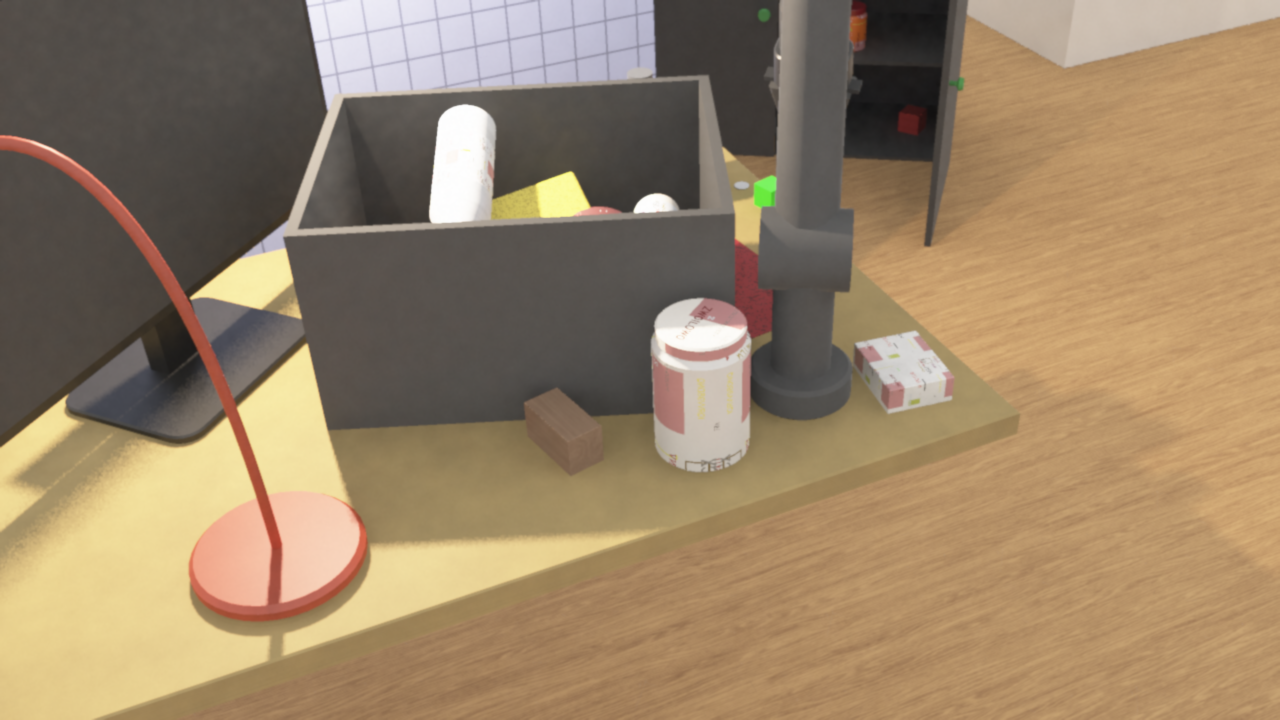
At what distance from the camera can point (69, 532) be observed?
1171mm

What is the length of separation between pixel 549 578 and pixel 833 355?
372 mm

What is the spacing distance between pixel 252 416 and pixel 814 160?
60.8 centimetres

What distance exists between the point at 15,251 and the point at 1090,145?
8.516 feet

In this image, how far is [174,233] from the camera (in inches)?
50.91

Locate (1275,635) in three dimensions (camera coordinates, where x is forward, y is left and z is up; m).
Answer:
(1.865, -0.911, -0.395)

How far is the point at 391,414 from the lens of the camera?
1.27 metres

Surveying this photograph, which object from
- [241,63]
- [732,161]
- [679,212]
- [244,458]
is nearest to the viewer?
[244,458]

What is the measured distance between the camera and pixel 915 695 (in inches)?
70.92

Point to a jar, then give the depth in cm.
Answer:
(701, 384), 113.8 cm

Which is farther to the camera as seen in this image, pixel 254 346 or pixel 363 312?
pixel 254 346

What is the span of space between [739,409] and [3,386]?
64.6 centimetres

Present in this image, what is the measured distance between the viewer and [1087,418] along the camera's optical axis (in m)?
2.28

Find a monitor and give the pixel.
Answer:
(186,170)

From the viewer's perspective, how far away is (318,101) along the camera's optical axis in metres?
1.46

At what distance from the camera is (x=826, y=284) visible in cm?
118.1

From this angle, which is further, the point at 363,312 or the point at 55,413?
the point at 55,413

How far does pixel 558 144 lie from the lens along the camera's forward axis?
1423 mm

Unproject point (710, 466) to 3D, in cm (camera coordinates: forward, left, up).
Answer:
(119.4, -6.5, -9.8)
